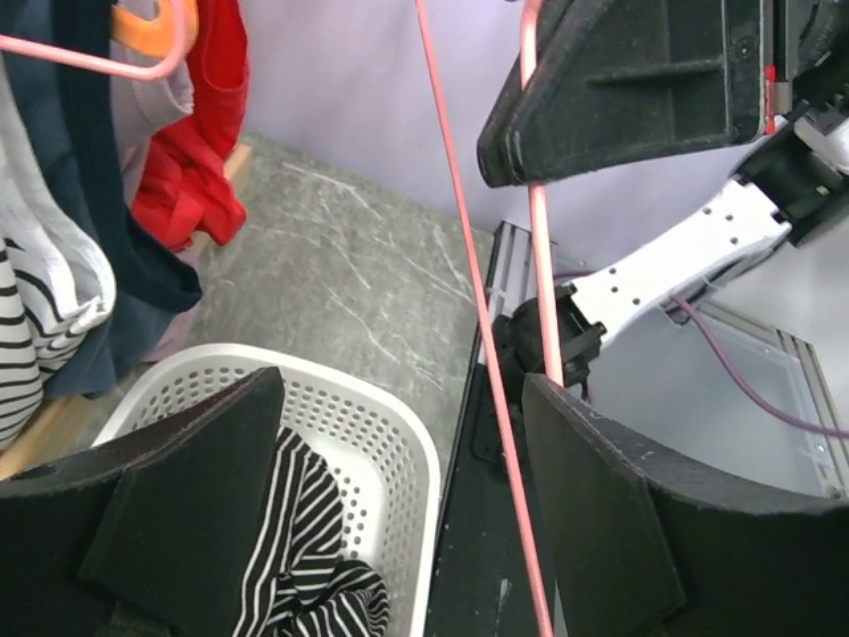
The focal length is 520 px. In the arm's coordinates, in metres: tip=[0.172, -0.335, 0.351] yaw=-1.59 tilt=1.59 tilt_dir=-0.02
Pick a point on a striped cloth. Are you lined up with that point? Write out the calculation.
Striped cloth: at (301, 591)
Spot straight below the gripper: (289, 586)
Gap right in the image ≈ 0.008 m
Gap up in the image ≈ -0.001 m
Image right, in the arm's axes = (cos(yaw), sin(yaw)) = (cos(-1.59), sin(-1.59)) = (-0.019, -1.000)
Image up, in the arm's axes = (-sin(yaw), cos(yaw)) = (1.000, -0.019)
Move = gap right × image right + gap up × image up = 0.008 × (-0.019, -1.000) + (-0.001) × (1.000, -0.019) = (-0.001, -0.008) m
New position = tip + move = (0.172, -0.335) + (-0.001, -0.008) = (0.171, -0.343) m
Distance to move = √((-0.001)² + (-0.008)²) = 0.008 m
Lined up (within 0.02 m)? 0.008 < 0.02, so yes
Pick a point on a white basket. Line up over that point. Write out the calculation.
White basket: at (376, 445)
Spot straight below the gripper: (289, 586)
Gap right in the image ≈ 0.059 m
Gap up in the image ≈ 0.132 m
Image right, in the arm's axes = (cos(yaw), sin(yaw)) = (cos(-1.59), sin(-1.59)) = (-0.019, -1.000)
Image up, in the arm's axes = (-sin(yaw), cos(yaw)) = (1.000, -0.019)
Move = gap right × image right + gap up × image up = 0.059 × (-0.019, -1.000) + 0.132 × (1.000, -0.019) = (0.131, -0.062) m
New position = tip + move = (0.172, -0.335) + (0.131, -0.062) = (0.303, -0.397) m
Distance to move = √(0.131² + (-0.062)²) = 0.145 m
Lined up before moving (within 0.02 m)? 0.145 ≥ 0.02, so no
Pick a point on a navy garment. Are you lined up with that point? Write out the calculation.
Navy garment: at (63, 102)
Spot straight below the gripper: (289, 586)
Gap right in the image ≈ -0.134 m
Gap up in the image ≈ 0.101 m
Image right, in the arm's axes = (cos(yaw), sin(yaw)) = (cos(-1.59), sin(-1.59)) = (-0.019, -1.000)
Image up, in the arm's axes = (-sin(yaw), cos(yaw)) = (1.000, -0.019)
Move = gap right × image right + gap up × image up = -0.134 × (-0.019, -1.000) + 0.101 × (1.000, -0.019) = (0.104, 0.132) m
New position = tip + move = (0.172, -0.335) + (0.104, 0.132) = (0.276, -0.203) m
Distance to move = √(0.104² + 0.132²) = 0.168 m
Lined up (within 0.02 m)? 0.168 ≥ 0.02, so no
